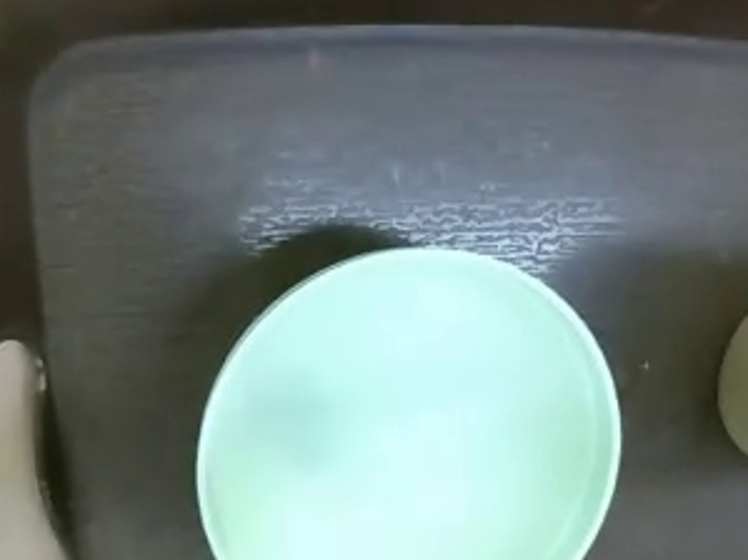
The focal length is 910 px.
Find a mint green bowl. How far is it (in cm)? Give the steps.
Location: (409, 448)
Edges: (198, 456), (619, 456)
Span in the image = 619 - 198 = 421 px
Physical span ≈ 11.3 cm
Depth = focal length · physical span / span in the image = 910 · 11.3 / 421 = 24.4 cm
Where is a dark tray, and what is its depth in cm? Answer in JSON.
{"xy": [186, 131], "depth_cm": 24.8}
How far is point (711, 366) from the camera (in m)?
0.317
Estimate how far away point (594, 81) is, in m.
0.278
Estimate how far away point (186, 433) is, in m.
0.271
